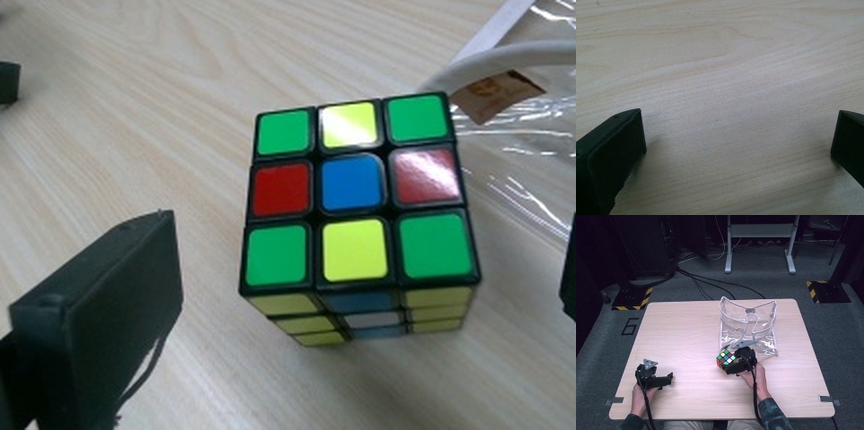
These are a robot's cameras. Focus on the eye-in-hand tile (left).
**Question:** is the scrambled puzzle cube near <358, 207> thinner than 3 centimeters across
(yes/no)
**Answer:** No.

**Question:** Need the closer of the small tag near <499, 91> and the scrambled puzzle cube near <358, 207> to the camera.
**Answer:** The scrambled puzzle cube.

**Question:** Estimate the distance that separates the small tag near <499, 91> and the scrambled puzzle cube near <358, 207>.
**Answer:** Best guess: 8.0 centimeters.

